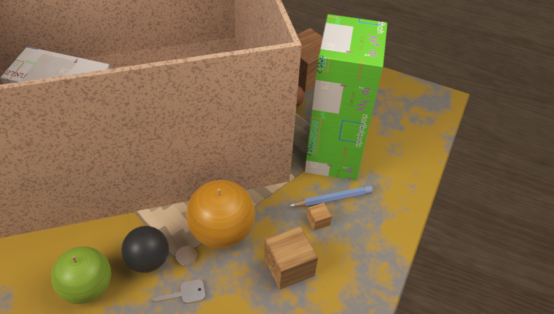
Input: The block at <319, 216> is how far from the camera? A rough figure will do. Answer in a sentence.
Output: From the lens, the block at <319, 216> is about 68 cm away.
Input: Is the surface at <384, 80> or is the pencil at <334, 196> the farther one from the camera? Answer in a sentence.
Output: Comparing the pencil at <334, 196> and the surface at <384, 80>, the more distant object is the surface at <384, 80>.
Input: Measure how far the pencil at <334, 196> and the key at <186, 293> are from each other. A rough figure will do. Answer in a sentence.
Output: The direct distance between the pencil at <334, 196> and the key at <186, 293> works out to 21 cm.
